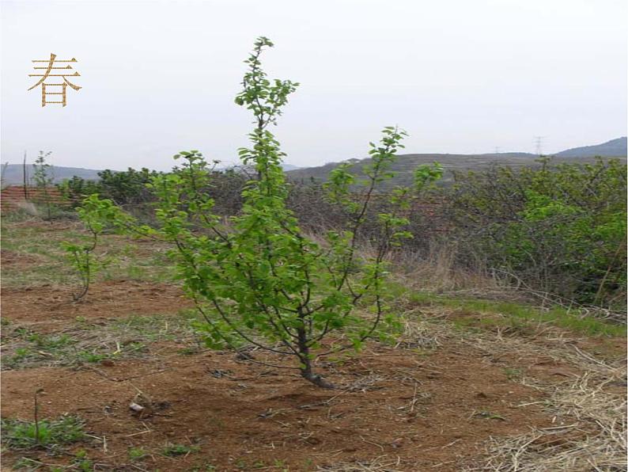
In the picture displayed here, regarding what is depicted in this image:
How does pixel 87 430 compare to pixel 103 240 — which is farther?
pixel 103 240

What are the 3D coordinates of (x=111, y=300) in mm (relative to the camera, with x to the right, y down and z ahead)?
(-1980, 629, 6270)

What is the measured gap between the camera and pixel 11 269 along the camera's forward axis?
786 cm

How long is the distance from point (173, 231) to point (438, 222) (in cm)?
655

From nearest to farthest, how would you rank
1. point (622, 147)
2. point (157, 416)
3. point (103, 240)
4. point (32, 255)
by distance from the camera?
1. point (157, 416)
2. point (32, 255)
3. point (103, 240)
4. point (622, 147)

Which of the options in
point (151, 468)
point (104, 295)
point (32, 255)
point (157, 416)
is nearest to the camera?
point (151, 468)

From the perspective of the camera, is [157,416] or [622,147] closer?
[157,416]

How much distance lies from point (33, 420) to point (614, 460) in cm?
286

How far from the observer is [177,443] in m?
3.19

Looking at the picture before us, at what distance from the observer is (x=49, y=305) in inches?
235

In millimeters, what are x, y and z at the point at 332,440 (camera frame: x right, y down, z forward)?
(93, 1024, 3217)

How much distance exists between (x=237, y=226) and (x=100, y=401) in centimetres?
138

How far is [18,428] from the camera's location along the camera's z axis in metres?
3.17

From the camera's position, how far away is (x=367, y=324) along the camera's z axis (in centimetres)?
520

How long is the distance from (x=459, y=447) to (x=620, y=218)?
486 centimetres

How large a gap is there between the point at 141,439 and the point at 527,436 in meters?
1.96

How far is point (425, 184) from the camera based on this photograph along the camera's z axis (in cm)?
365

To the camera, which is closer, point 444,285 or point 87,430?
point 87,430

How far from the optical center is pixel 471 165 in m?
11.5

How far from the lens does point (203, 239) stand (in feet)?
11.0

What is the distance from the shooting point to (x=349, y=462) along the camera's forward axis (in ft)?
9.84

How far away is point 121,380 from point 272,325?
116 centimetres

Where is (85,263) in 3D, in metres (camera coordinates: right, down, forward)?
(-2.21, 0.26, 6.21)
